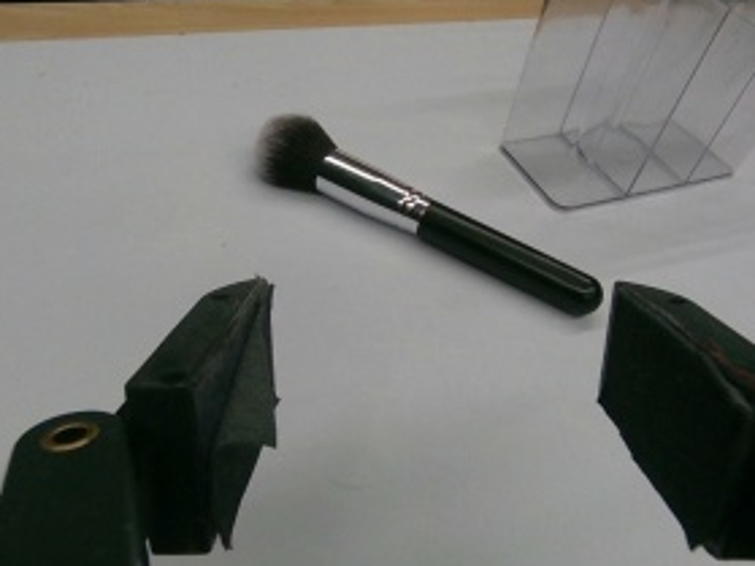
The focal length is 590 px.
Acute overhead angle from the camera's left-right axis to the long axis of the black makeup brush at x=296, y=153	27°
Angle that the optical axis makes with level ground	46°
